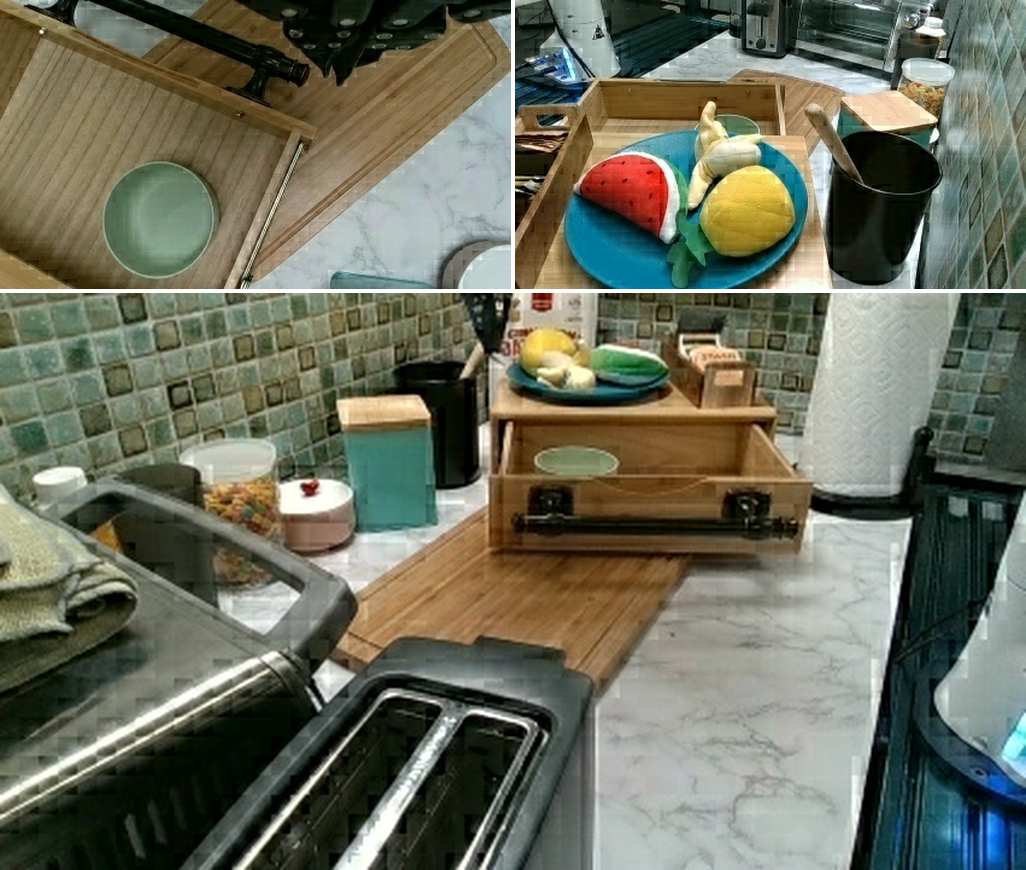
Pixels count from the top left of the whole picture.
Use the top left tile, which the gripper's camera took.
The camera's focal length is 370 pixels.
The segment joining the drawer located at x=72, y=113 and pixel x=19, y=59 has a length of 9.3 cm.
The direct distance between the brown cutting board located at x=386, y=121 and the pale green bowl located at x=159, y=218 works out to 27.9 cm.
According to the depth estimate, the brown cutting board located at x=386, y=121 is 42.6 cm from the camera.
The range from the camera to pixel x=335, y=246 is 42.9 cm.
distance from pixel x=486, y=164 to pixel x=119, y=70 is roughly 43.5 cm
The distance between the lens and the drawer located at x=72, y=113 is 44.2 cm.
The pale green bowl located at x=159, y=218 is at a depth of 41.5 cm.
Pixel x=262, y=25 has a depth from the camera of 45.1 cm.
